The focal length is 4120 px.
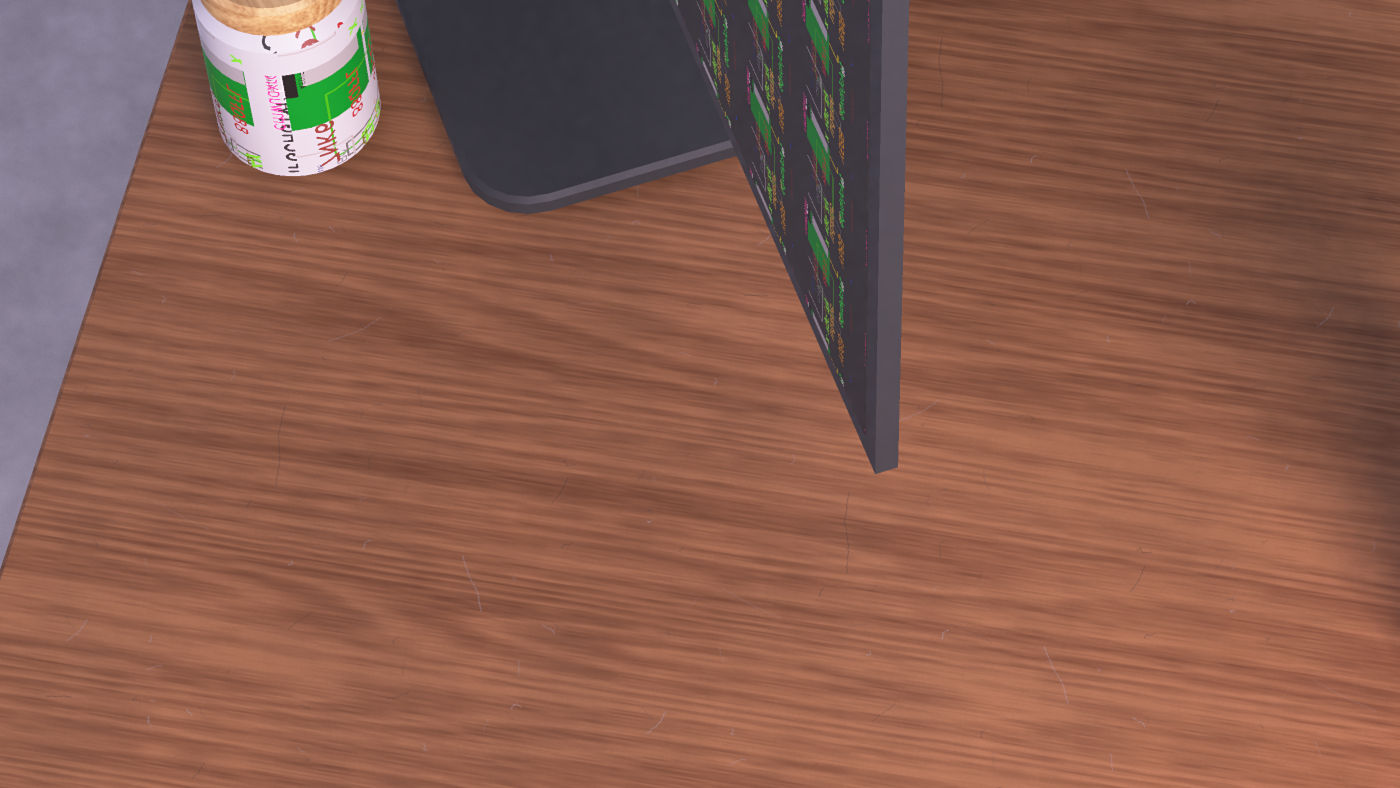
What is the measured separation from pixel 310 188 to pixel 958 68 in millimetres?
244

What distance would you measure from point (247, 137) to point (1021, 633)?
337 mm

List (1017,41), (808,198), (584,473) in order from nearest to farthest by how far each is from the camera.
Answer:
1. (808,198)
2. (584,473)
3. (1017,41)

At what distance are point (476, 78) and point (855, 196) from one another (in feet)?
1.015

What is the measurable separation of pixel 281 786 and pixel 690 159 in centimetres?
28.5

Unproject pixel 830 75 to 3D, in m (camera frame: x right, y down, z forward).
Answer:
(0.039, -0.095, 1.232)

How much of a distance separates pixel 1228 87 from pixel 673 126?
0.677 feet

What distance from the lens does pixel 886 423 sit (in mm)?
1326

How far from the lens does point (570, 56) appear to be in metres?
1.528

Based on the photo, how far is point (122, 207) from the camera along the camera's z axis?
1.509 meters

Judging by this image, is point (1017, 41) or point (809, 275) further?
point (1017, 41)

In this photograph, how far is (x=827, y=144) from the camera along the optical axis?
1.266 metres

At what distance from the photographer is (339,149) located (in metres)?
1.502

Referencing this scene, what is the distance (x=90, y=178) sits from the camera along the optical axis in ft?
8.613

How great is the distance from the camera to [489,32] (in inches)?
60.44

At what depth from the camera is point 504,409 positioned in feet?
4.778

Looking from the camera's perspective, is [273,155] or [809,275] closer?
[809,275]

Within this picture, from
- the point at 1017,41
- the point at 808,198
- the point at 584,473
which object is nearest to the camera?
the point at 808,198

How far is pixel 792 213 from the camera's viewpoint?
135.3cm

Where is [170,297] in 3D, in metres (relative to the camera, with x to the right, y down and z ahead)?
(-0.191, -0.035, 1.486)

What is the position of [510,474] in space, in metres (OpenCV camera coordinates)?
(-0.066, 0.028, 1.442)

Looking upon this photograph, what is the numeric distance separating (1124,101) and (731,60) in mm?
206
